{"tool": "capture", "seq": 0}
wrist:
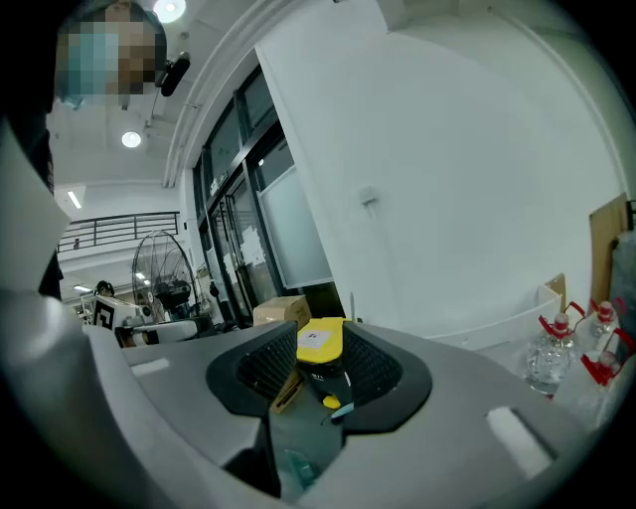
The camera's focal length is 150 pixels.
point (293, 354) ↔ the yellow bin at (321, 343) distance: 751 millimetres
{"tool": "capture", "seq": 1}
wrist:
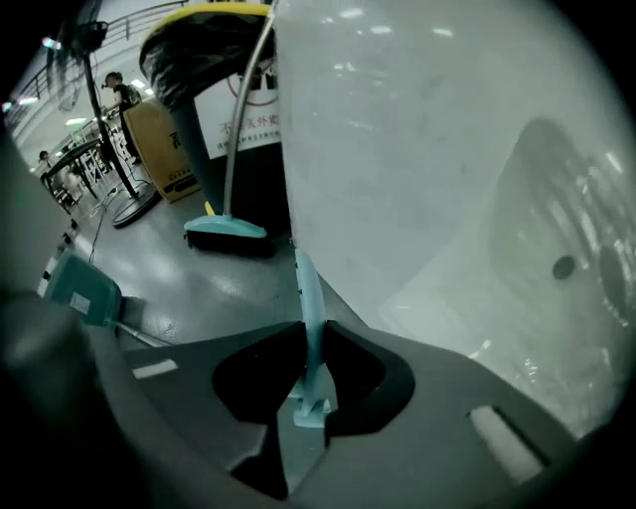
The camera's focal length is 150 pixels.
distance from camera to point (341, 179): 171 millimetres
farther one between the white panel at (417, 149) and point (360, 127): Point (360, 127)
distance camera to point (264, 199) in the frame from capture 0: 1795 millimetres
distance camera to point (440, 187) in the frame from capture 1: 92 millimetres
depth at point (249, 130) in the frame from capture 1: 240 millimetres
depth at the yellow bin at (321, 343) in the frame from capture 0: 713 millimetres
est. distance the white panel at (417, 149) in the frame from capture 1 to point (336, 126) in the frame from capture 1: 89 millimetres
